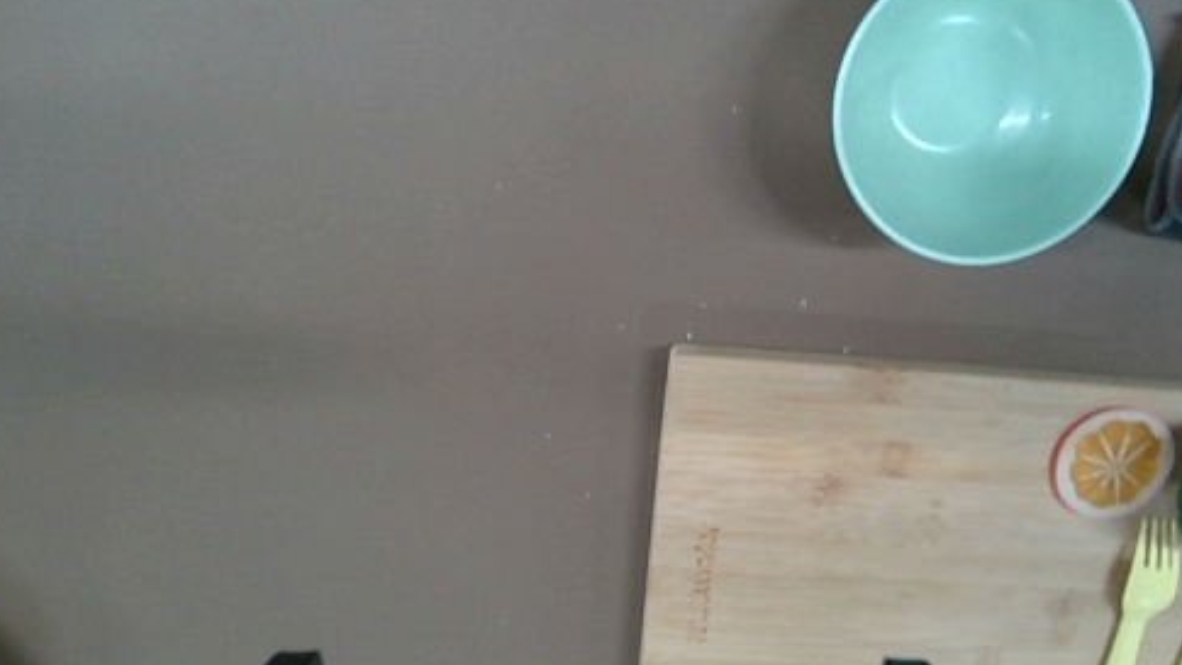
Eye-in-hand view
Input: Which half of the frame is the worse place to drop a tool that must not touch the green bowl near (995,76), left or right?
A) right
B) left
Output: A
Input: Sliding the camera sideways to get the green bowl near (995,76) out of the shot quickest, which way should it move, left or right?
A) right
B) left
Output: B
